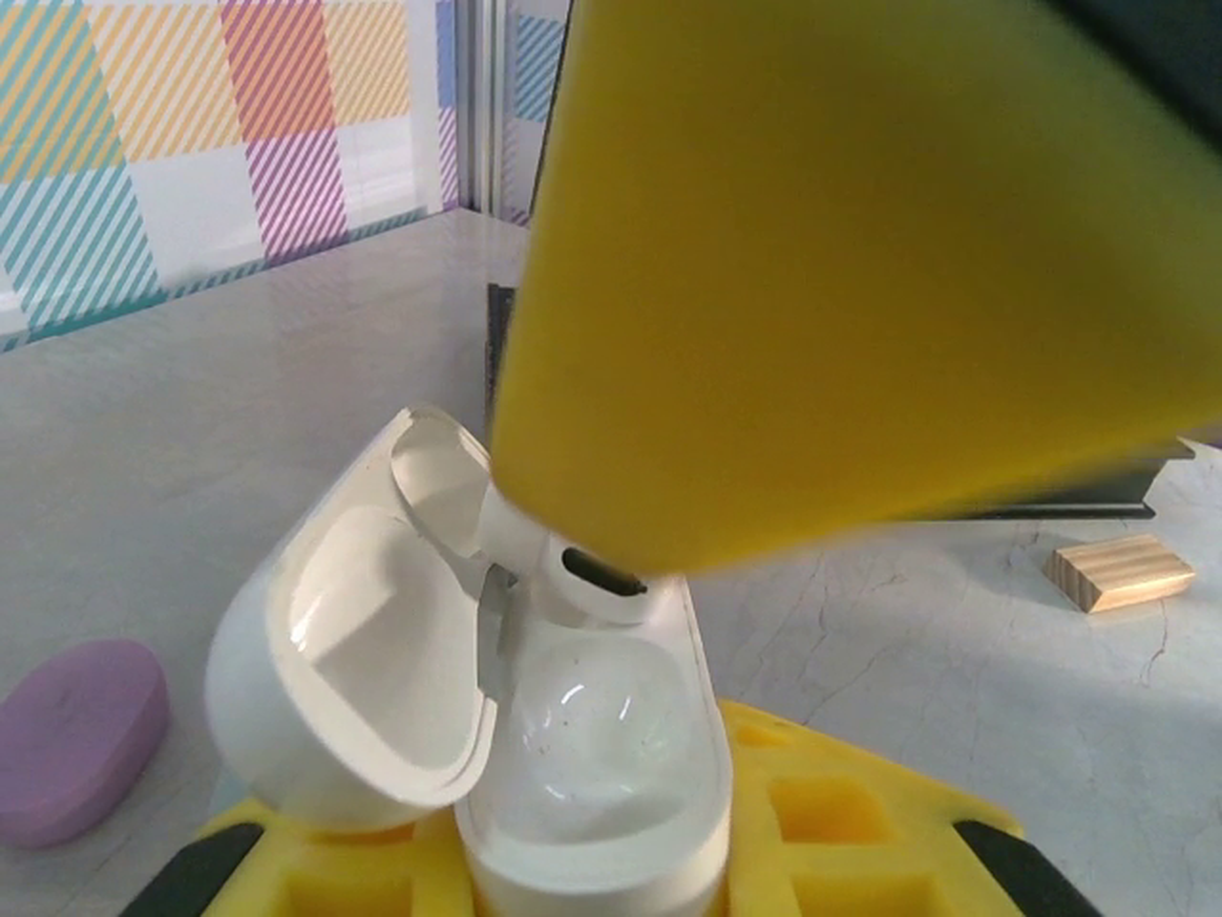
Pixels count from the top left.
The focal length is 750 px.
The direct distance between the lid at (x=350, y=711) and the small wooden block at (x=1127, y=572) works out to 15.3 inches.
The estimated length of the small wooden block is 2.4 inches.
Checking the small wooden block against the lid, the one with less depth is the lid.
